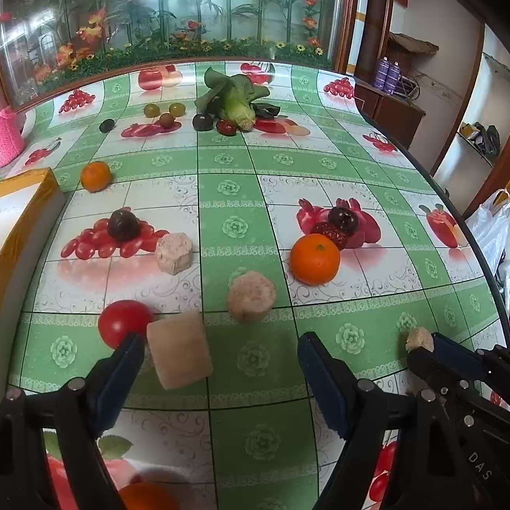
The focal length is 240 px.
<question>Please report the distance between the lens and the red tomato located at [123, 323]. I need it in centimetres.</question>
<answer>11.9 centimetres</answer>
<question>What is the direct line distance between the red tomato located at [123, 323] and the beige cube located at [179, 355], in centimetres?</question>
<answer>3.7 centimetres</answer>
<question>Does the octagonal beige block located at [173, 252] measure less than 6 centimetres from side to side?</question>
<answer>yes</answer>
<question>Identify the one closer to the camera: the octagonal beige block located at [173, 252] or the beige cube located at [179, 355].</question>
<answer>the beige cube</answer>
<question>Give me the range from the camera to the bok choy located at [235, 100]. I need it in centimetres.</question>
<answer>26.5 centimetres</answer>
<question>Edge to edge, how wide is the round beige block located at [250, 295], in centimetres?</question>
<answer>2.9 centimetres</answer>
